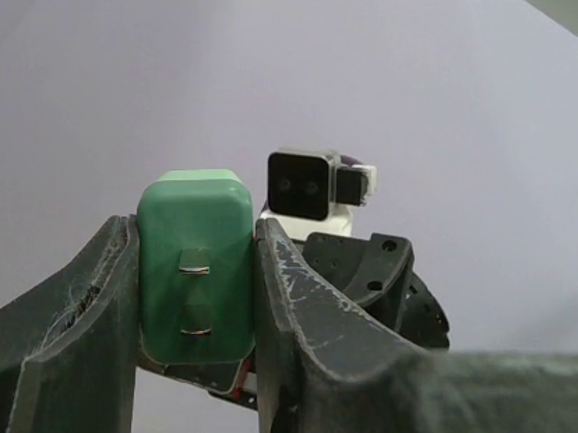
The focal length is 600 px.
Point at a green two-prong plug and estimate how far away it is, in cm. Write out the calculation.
Position in the image: (196, 204)
Opposite edges: (193, 170), (199, 361)
Span in pixels = √((199 − 193)² + (361 − 170)²) = 191 px
Real span ≈ 4.2 cm
Distance = focal length × real span / span in pixels = 600 × 4.2 / 191 = 13.2 cm
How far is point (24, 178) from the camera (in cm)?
92.0
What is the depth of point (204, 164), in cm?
87.8
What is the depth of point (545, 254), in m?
0.82
